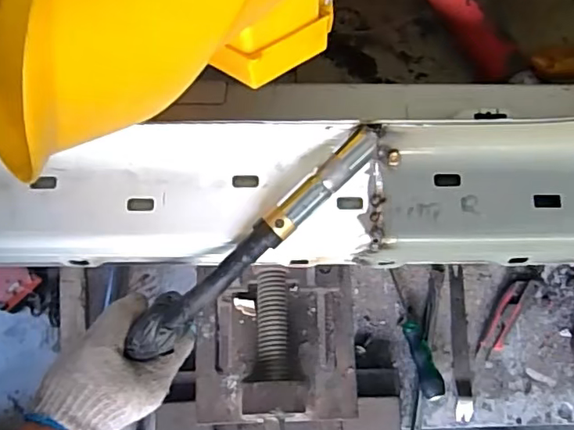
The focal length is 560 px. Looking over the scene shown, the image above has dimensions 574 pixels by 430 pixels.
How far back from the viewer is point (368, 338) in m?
0.83

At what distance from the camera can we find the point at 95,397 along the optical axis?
0.43 metres

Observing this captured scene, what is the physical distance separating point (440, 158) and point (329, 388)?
278mm

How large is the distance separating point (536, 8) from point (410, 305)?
432 millimetres

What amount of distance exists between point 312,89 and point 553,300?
0.60 metres

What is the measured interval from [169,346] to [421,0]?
17.59 inches

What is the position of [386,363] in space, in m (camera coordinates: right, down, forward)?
(0.148, 0.221, 0.809)

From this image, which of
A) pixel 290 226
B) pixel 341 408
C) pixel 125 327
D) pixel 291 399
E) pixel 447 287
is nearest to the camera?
pixel 290 226

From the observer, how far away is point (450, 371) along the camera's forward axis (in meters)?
0.82

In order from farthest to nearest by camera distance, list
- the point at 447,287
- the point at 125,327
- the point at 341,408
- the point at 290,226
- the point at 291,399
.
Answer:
the point at 447,287 > the point at 341,408 > the point at 291,399 > the point at 125,327 > the point at 290,226

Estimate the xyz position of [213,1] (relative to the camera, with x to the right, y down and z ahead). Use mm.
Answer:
(-33, -96, 271)

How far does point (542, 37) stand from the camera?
59.4cm

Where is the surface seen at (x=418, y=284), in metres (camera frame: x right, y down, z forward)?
(0.205, 0.110, 0.863)

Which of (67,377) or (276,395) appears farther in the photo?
(276,395)

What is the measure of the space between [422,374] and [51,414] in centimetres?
51.9

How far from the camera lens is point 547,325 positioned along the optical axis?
0.84 meters

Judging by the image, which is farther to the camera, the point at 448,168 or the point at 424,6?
the point at 424,6

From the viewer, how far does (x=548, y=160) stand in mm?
418

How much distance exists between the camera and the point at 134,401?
0.44m

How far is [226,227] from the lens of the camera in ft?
1.37

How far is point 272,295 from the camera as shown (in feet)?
1.98

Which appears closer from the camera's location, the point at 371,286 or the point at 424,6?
the point at 424,6

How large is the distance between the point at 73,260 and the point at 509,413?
65.0cm
